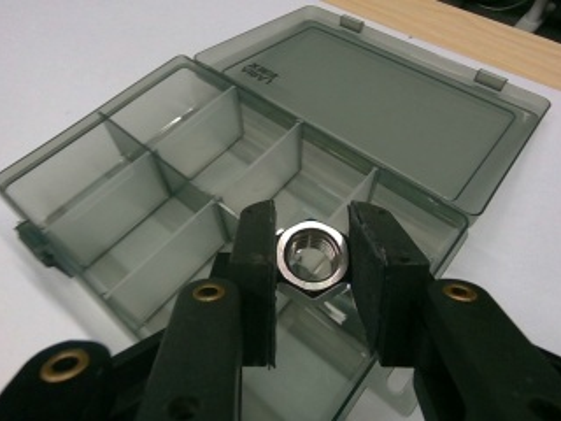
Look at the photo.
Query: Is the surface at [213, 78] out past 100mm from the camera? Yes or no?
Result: yes
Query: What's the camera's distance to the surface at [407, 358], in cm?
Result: I'd say 7.7cm.
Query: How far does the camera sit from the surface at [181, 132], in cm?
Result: Maybe 20.7cm.
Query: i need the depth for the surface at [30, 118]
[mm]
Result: Around 273mm.
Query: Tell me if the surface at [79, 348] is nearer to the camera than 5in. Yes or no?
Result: yes
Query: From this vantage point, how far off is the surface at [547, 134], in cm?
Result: I'd say 24.6cm.
